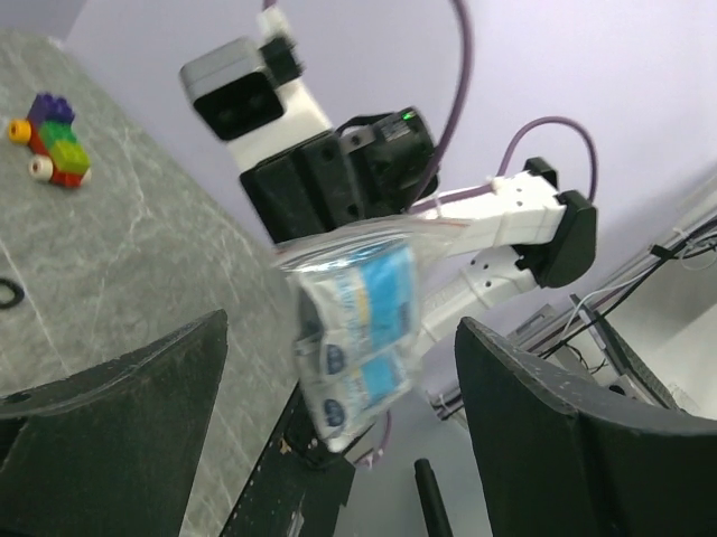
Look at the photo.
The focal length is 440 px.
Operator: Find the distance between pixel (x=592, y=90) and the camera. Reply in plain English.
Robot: It's 69.8 cm away.
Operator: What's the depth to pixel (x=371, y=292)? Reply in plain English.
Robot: 16.4 cm from the camera.
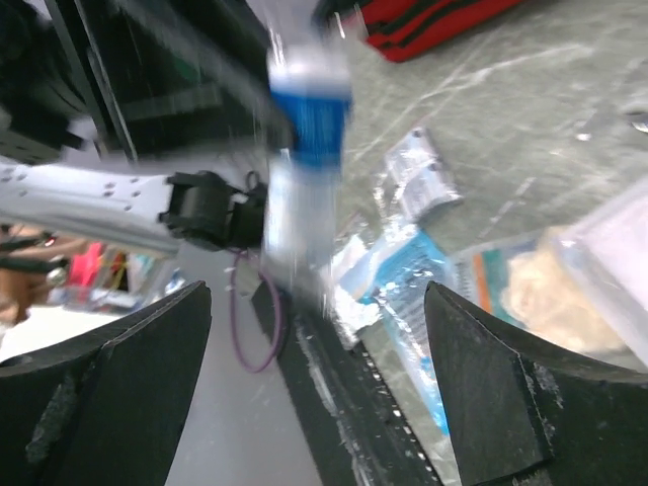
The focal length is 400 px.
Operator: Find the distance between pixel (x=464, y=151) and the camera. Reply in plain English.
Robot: It's 36.0 cm away.
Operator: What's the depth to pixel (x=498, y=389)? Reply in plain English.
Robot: 8.3 cm from the camera.
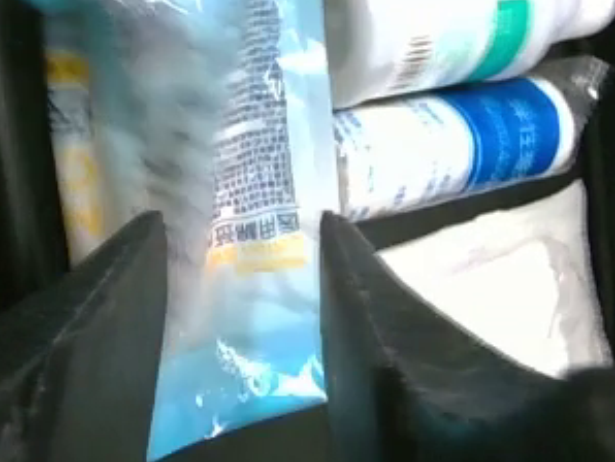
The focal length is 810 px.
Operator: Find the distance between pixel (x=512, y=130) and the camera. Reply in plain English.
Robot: It's 23.2 cm away.
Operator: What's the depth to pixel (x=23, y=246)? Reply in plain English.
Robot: 12.4 cm from the camera.
